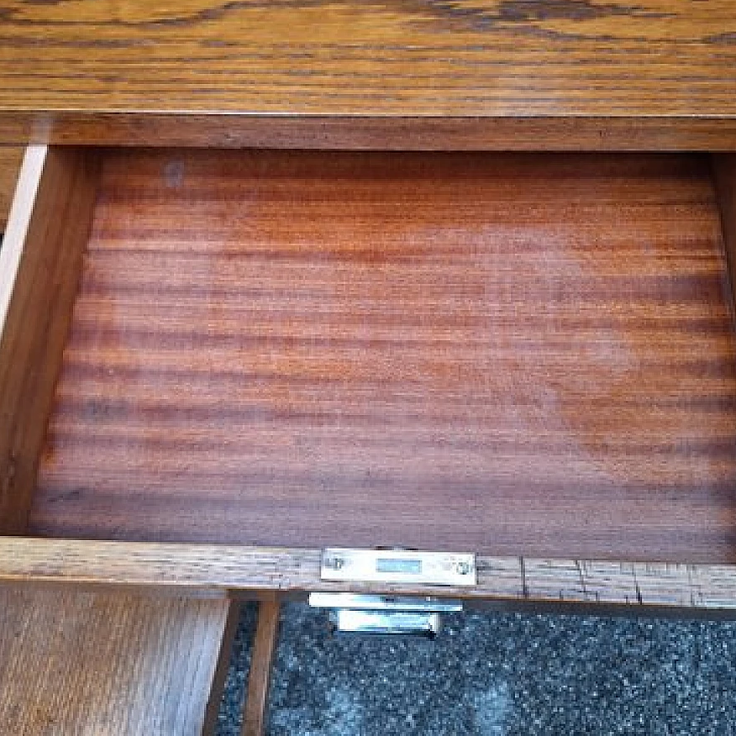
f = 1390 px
Query: how long is the chrome lock plate at (398, 566) actually, not in the image
Result: Roughly 6.1 centimetres at its longest.
